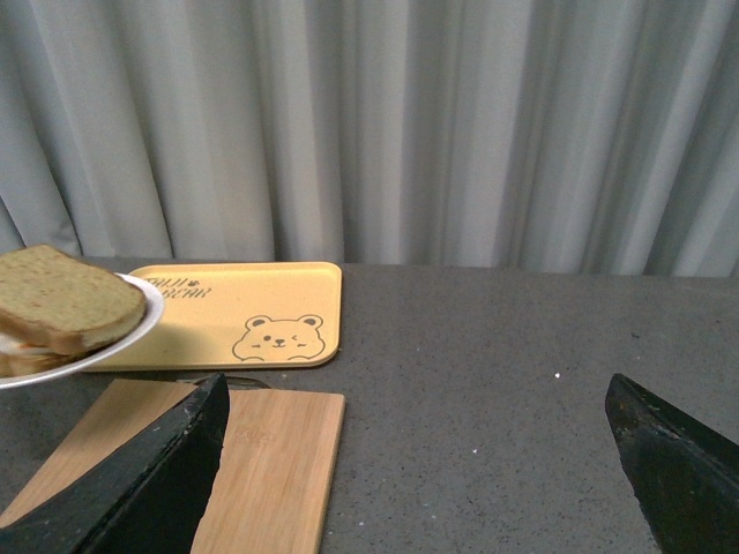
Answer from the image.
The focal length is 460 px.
### Which way is the plate at pixel (146, 317) from the fingertips, left or right, and how far? (Unit: cm)
left 22.0

### The plate at pixel (146, 317) — how far ahead of the fingertips along the approach axis? (Unit: cm) Digits only.
27.9

